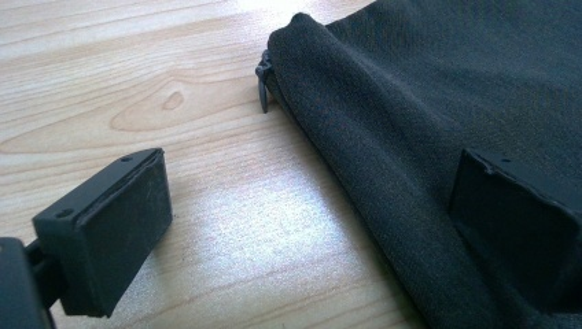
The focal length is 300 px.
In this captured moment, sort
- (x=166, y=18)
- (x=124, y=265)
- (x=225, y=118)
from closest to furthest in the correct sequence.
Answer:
(x=124, y=265), (x=225, y=118), (x=166, y=18)

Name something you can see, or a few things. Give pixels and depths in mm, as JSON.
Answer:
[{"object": "skirt", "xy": [383, 137], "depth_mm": 96}]

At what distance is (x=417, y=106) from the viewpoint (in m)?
0.096

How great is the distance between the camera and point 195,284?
89 mm

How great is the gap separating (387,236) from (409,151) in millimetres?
28

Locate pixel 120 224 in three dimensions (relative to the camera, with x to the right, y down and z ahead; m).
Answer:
(-0.037, 0.013, 0.064)

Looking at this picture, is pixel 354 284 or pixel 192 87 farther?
pixel 192 87

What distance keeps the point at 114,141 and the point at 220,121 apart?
39 mm

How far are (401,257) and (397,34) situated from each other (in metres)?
0.088

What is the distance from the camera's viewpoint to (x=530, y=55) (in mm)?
120

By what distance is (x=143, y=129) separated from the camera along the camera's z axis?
111mm

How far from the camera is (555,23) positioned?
0.130m

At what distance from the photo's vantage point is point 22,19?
13.2 cm

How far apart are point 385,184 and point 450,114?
0.125 ft

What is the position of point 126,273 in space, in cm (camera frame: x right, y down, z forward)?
(-3.7, 2.5, 6.7)

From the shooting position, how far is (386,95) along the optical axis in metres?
0.095

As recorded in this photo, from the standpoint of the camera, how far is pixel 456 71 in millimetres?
113

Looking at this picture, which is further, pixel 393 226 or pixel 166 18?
pixel 166 18
